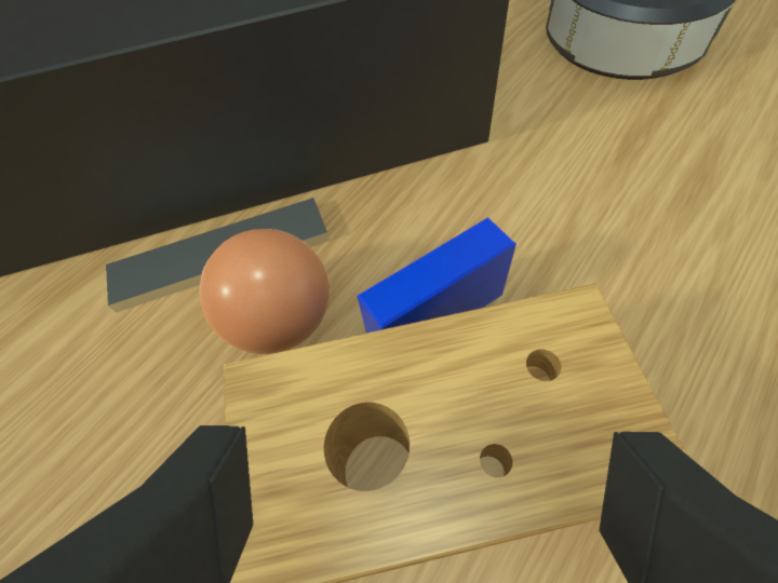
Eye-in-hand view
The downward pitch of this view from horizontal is 59 deg.
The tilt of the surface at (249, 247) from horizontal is 9 deg.
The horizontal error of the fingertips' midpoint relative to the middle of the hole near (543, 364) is 0.05 metres.
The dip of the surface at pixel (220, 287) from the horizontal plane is 35 deg.
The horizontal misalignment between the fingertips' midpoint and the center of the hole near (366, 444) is 0.02 metres.
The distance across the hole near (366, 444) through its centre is 0.02 metres.
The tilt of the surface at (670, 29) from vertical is 1 deg.
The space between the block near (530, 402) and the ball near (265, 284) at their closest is 0.01 metres.
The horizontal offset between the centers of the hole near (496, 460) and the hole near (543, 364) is 0.03 metres.
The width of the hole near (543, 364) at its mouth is 0.01 metres.
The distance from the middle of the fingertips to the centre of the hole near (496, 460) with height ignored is 0.02 metres.
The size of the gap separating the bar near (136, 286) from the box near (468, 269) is 0.05 metres.
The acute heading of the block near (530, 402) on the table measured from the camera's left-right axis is 12 deg.
